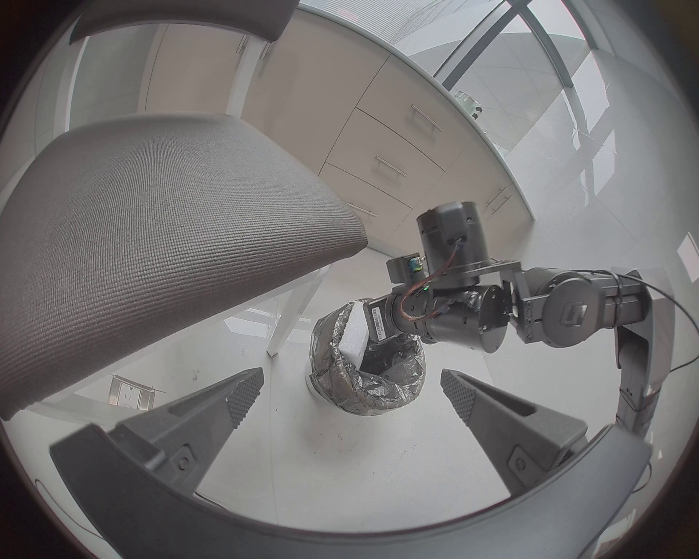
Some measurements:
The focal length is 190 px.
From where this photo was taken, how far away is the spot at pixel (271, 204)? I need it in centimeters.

12.0

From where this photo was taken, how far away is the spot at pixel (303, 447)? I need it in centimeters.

35.6

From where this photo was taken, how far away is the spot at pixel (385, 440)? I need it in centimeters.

45.5

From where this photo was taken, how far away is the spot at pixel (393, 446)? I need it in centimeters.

45.1

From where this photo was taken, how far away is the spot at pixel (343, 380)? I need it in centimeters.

29.3

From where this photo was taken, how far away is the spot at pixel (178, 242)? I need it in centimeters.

7.0

